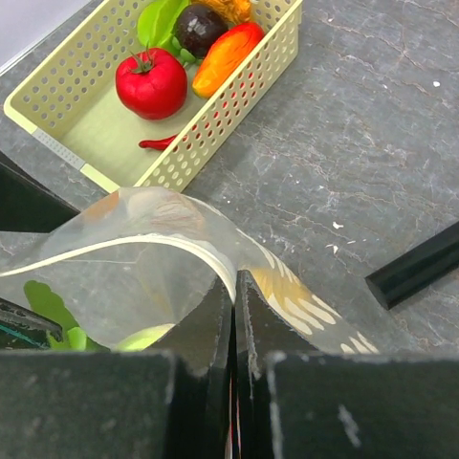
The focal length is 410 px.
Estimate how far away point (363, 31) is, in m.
0.50
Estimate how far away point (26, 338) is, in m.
0.18
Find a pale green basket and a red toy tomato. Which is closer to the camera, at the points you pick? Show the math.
Pale green basket: pixel (64, 105), depth ≈ 50.5 cm
Red toy tomato: pixel (152, 76), depth ≈ 44.7 cm
Comparison: 44.7 < 50.5
Answer: red toy tomato
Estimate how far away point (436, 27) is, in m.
0.48
